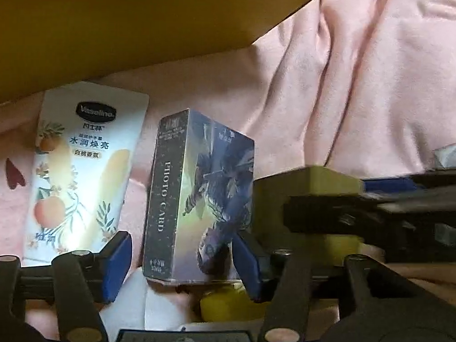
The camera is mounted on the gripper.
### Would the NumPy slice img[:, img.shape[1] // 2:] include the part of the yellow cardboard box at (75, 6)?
No

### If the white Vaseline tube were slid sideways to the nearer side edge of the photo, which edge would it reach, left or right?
Left

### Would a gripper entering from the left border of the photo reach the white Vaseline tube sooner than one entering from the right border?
Yes

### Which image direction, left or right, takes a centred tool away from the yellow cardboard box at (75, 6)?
Right

